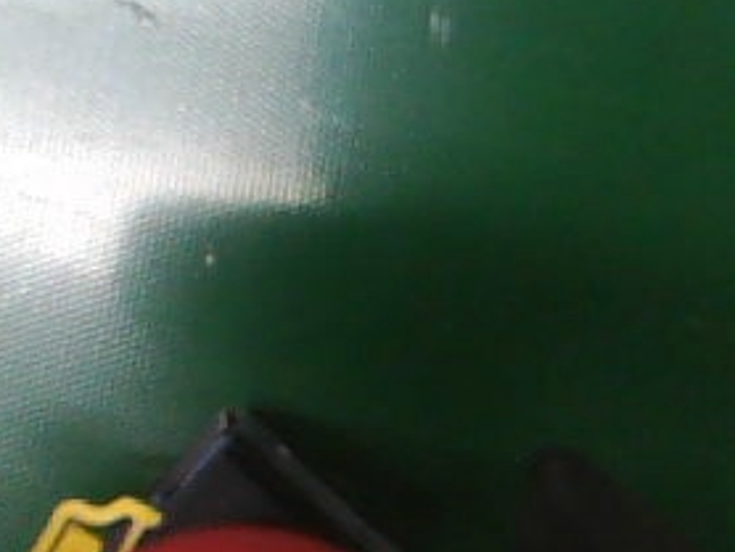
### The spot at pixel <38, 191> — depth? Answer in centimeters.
17.1 centimeters

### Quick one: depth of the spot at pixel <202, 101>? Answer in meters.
0.172 meters

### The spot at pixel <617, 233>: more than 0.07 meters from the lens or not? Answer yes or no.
Yes

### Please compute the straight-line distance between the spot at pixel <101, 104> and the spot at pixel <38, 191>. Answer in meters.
0.015 meters

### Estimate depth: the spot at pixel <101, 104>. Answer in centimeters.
17.1 centimeters

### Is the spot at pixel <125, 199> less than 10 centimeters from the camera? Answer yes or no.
No

